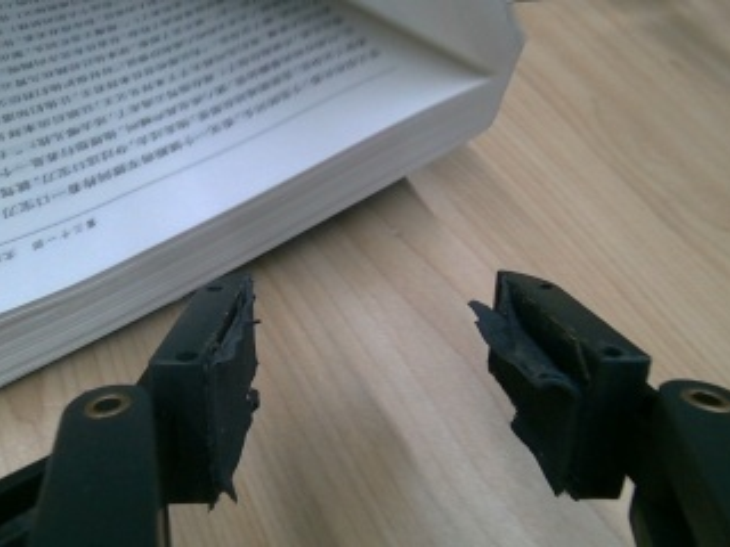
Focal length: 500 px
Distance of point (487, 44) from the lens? 138 mm
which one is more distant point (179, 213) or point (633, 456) point (179, 213)
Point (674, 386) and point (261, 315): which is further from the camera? point (261, 315)
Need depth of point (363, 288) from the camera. 150 mm
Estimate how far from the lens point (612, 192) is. 192 mm
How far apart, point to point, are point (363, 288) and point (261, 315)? 32 mm
